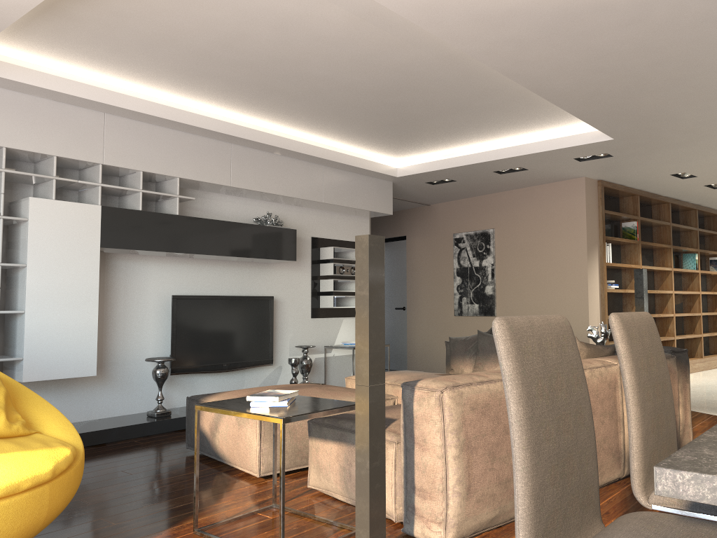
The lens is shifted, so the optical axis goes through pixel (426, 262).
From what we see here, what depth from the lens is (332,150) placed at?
6.54 meters

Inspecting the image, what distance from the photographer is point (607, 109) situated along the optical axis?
477 centimetres

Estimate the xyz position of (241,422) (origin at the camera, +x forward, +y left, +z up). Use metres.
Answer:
(3.65, 1.09, -0.95)

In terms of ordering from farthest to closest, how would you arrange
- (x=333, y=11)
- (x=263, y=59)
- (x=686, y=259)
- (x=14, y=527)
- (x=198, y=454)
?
(x=686, y=259) → (x=263, y=59) → (x=333, y=11) → (x=198, y=454) → (x=14, y=527)

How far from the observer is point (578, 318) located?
7.24m

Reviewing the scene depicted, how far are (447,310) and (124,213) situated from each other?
4916 mm

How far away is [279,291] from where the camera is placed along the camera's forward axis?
648cm

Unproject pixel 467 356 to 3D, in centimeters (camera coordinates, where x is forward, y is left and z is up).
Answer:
(504, -34, -77)

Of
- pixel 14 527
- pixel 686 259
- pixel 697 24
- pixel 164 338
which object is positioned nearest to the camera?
pixel 14 527

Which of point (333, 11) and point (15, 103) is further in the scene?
point (15, 103)

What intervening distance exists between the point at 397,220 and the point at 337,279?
275cm

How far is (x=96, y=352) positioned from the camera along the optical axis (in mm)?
4601

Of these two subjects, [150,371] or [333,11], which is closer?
[333,11]

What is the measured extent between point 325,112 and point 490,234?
3.48 m

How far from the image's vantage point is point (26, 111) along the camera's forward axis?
4.31m

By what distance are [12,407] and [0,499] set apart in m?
0.87

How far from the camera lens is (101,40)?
3912 mm

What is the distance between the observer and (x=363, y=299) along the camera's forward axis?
2.38 metres

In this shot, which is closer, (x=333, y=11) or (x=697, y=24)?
(x=697, y=24)

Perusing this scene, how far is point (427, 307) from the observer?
359 inches

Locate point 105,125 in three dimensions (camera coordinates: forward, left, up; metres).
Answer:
(4.74, 2.47, 1.06)

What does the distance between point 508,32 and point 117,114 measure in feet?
10.4

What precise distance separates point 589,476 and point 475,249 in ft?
22.8
